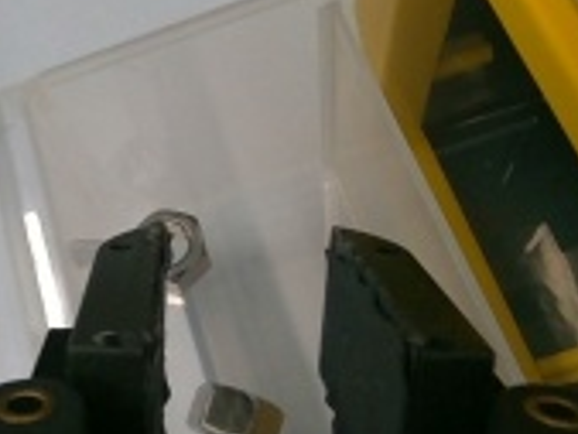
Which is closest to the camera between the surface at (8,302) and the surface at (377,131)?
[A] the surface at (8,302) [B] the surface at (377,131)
[B] the surface at (377,131)
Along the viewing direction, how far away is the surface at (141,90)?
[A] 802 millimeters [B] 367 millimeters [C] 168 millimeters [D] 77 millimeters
[C] 168 millimeters
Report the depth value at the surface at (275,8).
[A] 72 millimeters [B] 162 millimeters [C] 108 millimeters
[B] 162 millimeters
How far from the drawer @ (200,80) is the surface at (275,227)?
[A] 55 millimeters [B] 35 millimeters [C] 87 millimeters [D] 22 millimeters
[C] 87 millimeters
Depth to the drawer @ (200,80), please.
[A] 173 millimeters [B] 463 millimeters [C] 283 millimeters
[A] 173 millimeters
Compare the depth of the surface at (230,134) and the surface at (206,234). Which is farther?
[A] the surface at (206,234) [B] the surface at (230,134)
[A] the surface at (206,234)
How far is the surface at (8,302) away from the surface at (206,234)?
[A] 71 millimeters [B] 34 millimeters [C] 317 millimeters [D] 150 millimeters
[A] 71 millimeters
